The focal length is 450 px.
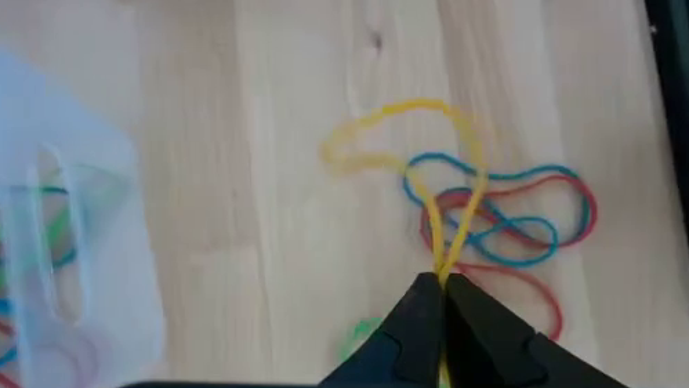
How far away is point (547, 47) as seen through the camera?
0.198 metres

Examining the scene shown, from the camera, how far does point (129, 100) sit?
0.217 metres

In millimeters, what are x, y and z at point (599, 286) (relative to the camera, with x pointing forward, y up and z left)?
(181, -40, -110)

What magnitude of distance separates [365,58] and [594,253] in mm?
133

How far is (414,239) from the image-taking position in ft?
0.633

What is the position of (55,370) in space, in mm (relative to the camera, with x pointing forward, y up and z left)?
(201, -77, 125)

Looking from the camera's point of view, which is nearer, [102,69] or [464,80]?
[464,80]

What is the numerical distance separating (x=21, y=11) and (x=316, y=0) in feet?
0.459

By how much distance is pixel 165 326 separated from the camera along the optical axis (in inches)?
7.89

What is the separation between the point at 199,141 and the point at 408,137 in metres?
0.094

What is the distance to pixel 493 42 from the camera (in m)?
0.201

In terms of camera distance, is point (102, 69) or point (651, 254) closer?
point (651, 254)

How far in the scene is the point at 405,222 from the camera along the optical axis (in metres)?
0.194

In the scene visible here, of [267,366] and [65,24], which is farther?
[65,24]

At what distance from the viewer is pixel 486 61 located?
0.200 metres

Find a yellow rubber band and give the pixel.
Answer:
[396,120]

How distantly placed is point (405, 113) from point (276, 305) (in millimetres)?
102

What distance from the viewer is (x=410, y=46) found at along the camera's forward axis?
205mm
